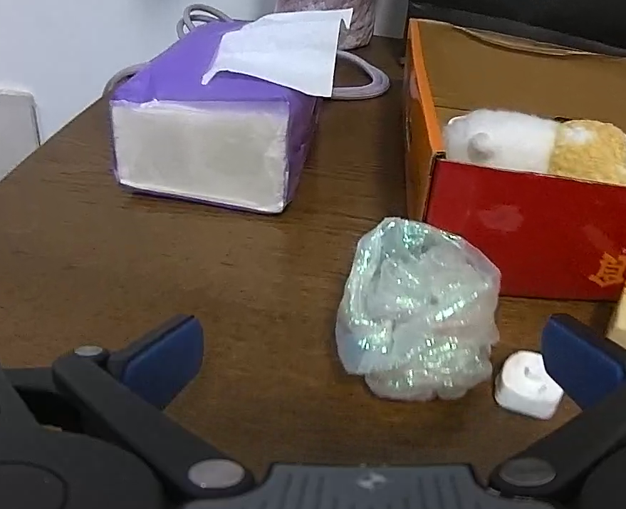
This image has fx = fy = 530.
Where along the depth axis is the spot at <540, 97>, counting from the camera? Measure in inches. Format: JSON

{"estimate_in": 15.7}

Where along the depth axis is the spot at <485, 263>, counting from the camera? Measure in inches. Format: JSON

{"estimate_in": 7.5}

Where along the depth axis is the spot at <265, 287>, counting from the camera? Measure in inches. Format: JSON

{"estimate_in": 9.8}

Where along the depth axis is the spot at <291, 337>, counting from the camera? Measure in inches. Format: JSON

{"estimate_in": 8.8}

Where along the depth axis is the spot at <220, 291>, counting from the camera? Measure in inches. Format: JSON

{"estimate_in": 9.6}

